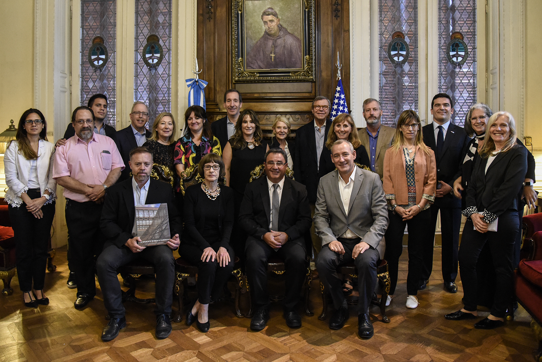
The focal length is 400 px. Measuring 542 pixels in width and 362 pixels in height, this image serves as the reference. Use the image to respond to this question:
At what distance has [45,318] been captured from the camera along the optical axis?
3.20 metres

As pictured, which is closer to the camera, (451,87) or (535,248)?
(535,248)

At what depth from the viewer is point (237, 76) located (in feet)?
18.7

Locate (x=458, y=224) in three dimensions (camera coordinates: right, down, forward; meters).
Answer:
(1.72, 0.40, 3.70)

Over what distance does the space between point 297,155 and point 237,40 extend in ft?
8.24

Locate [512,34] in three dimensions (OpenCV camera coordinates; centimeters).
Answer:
(316, -191, 528)

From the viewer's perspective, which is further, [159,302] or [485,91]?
[485,91]

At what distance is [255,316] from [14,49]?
16.7 feet

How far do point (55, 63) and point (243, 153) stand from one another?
11.8 ft

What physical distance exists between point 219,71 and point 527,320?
459cm

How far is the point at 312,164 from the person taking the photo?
12.8 ft

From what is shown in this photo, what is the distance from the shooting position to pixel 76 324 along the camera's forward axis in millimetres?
3096

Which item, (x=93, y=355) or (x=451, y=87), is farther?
(x=451, y=87)

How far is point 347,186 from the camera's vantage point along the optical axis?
3232 mm

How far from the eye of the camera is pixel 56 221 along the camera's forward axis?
5.59m

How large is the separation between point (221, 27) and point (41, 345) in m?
4.50

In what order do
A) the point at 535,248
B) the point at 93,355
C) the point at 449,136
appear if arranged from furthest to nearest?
the point at 449,136 → the point at 535,248 → the point at 93,355

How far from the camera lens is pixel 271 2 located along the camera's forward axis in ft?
18.6

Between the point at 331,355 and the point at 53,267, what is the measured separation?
11.1ft

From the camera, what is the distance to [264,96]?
568 centimetres

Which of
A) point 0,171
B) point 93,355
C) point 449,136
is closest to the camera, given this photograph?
point 93,355

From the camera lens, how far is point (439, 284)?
3953 millimetres

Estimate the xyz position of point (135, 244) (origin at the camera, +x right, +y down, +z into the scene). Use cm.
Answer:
(-102, 48, 304)
